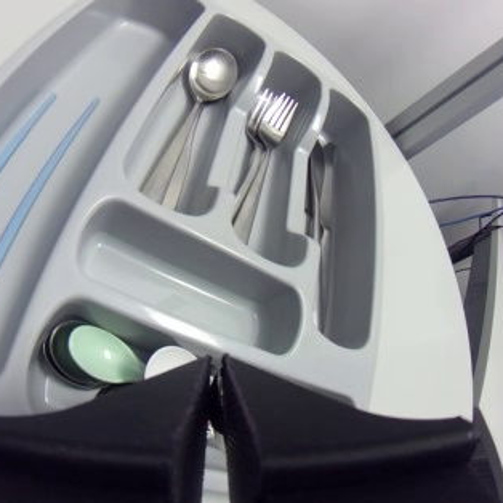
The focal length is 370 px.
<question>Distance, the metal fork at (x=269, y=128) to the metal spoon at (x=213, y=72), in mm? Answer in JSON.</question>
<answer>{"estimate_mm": 71}</answer>
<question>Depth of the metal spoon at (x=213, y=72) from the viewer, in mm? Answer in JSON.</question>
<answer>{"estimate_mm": 286}</answer>
